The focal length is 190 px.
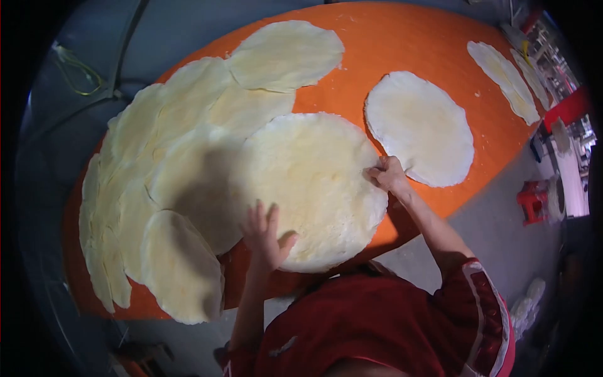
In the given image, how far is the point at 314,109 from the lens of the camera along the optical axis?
0.48 m

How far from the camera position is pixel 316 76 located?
49.5cm

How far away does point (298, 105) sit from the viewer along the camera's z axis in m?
0.49

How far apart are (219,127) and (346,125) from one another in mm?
346

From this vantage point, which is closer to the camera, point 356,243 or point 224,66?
point 356,243

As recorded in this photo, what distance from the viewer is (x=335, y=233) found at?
426mm

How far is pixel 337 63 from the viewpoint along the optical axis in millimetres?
499

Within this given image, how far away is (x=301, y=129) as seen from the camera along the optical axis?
46.9 centimetres

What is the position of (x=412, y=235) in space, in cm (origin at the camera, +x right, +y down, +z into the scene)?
(26.6, 11.9, 43.6)

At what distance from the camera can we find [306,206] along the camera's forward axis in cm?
44.8

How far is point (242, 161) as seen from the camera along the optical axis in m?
0.46

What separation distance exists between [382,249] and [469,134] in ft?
1.51

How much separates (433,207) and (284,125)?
1.496 ft

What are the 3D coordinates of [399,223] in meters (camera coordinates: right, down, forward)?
(0.225, 0.085, 0.438)

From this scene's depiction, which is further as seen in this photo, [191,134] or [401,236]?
[191,134]

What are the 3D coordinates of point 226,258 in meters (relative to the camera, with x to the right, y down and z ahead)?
(-0.208, 0.176, 0.437)

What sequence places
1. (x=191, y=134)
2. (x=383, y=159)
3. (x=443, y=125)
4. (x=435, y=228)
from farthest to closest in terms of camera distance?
(x=191, y=134)
(x=443, y=125)
(x=383, y=159)
(x=435, y=228)

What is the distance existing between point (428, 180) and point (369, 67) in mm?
400

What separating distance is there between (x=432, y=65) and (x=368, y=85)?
332 mm

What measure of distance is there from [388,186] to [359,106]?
0.26 metres

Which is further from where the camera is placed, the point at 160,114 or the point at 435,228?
the point at 160,114

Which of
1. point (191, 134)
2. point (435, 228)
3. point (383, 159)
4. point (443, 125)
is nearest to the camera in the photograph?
point (435, 228)

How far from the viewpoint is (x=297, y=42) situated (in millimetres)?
510
